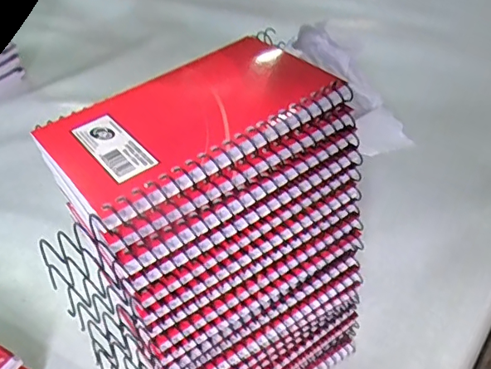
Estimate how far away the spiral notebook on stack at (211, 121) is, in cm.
24.1
